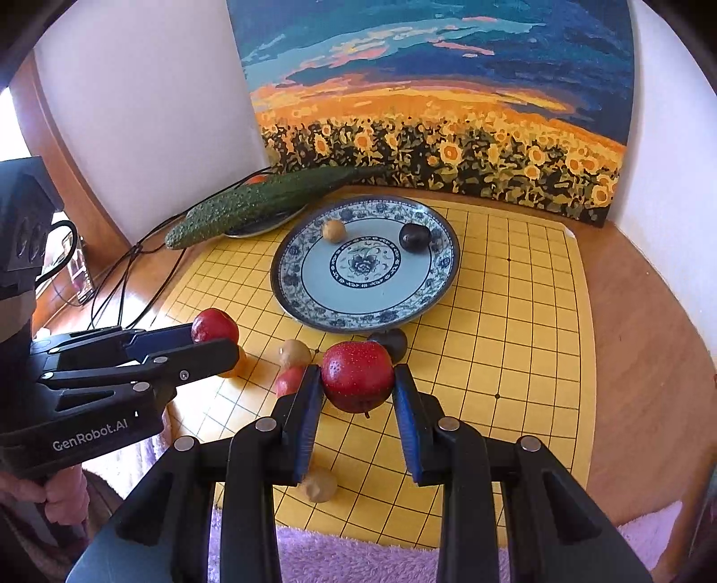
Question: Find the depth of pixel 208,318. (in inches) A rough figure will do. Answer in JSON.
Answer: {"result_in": 6}

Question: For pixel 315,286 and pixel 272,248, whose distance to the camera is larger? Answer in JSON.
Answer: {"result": "pixel 272,248"}

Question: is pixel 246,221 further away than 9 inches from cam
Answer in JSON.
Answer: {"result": true}

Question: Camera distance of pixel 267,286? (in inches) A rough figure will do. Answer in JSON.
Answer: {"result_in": 11}

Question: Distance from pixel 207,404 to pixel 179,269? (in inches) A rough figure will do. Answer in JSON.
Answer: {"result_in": 9}

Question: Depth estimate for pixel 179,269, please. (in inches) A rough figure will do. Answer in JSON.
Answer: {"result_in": 13}

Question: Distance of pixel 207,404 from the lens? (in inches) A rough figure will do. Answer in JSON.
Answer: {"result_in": 8}

